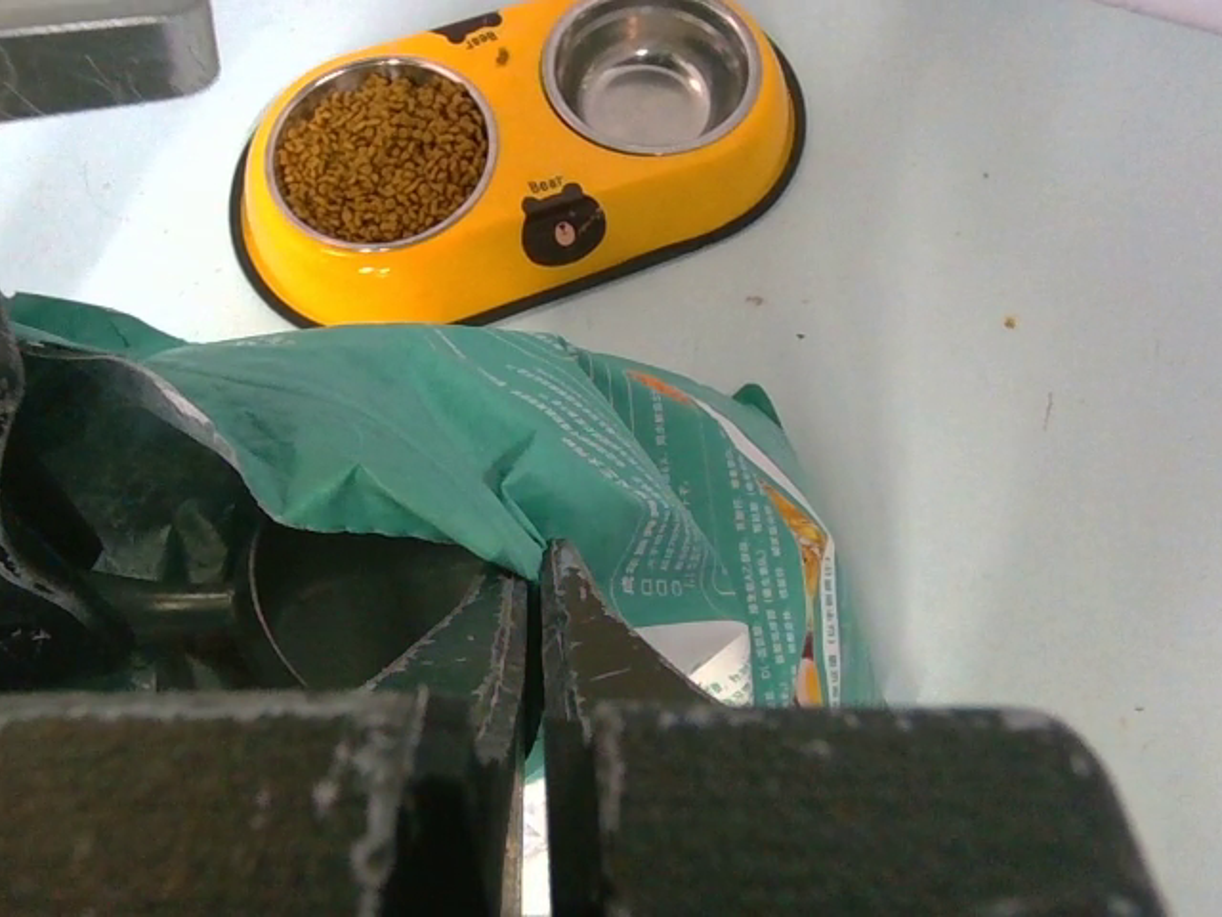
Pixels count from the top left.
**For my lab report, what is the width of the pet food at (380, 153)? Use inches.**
Best guess: 5.2 in.

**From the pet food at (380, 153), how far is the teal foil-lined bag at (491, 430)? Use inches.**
They're about 15.5 in apart.

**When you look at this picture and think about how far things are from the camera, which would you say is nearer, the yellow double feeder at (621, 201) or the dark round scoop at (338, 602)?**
Closer: the dark round scoop

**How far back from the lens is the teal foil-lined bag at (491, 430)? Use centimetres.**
15.2 cm.

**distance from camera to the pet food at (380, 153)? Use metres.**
That's 0.490 m.

